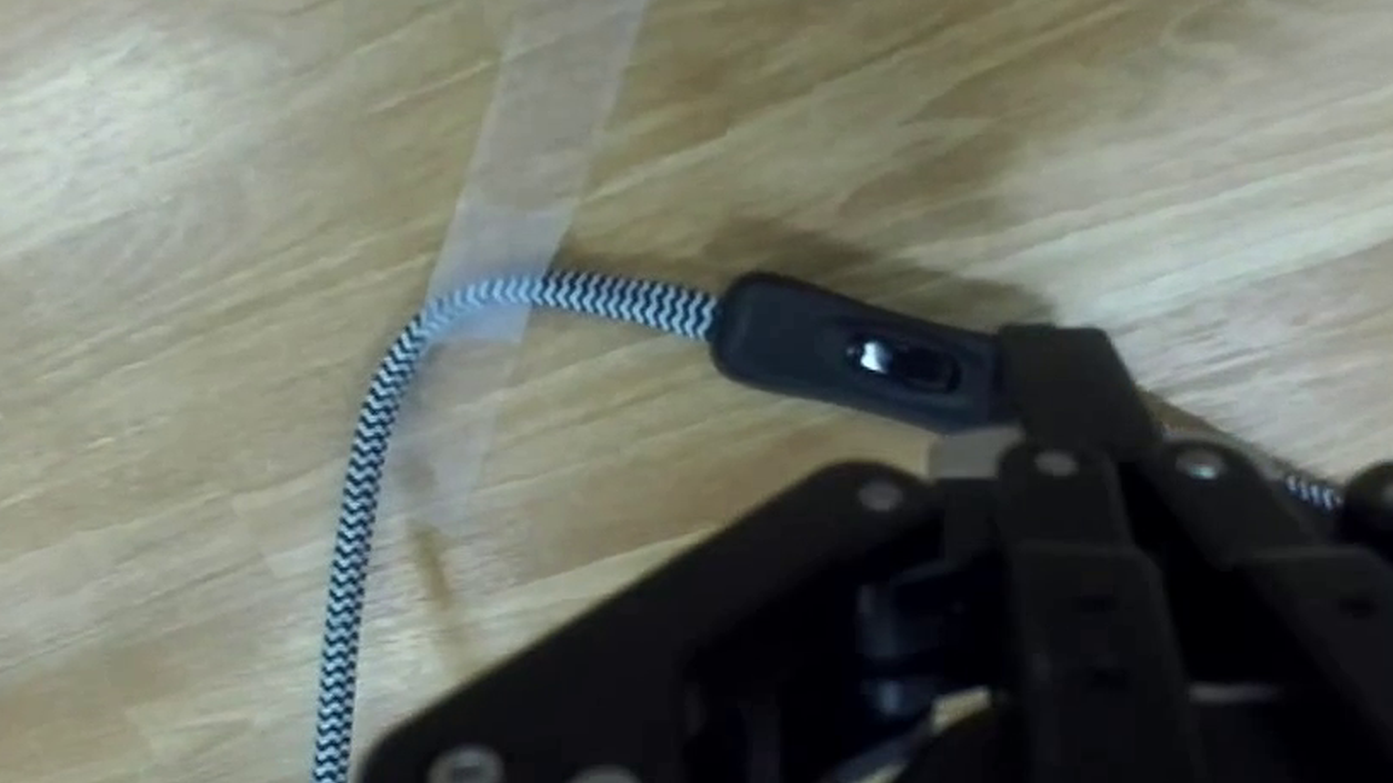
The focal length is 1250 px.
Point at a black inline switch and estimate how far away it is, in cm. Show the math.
Location: (808, 345)
Edges: (849, 406), (876, 307)
Apparent size = √((876 - 849)² + (406 - 307)²) = 103 px
Physical size ≈ 1.6 cm
Distance from the camera = focal length × physical size / apparent size = 1250 × 1.6 / 103 = 19.4 cm
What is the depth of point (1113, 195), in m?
0.198
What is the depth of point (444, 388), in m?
0.216
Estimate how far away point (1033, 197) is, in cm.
19.8
